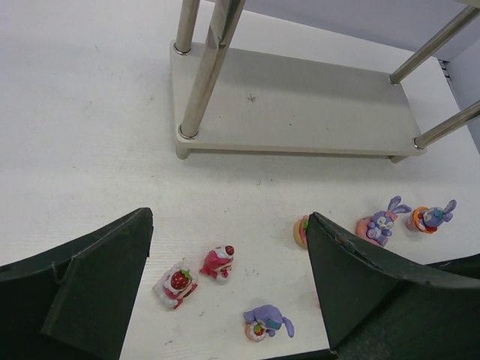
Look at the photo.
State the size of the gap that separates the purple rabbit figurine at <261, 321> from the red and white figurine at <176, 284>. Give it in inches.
3 inches

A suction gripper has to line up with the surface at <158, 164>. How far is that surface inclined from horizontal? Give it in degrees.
0°

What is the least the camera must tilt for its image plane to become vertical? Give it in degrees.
60°

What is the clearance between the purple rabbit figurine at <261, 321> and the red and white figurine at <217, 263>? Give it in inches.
2 inches

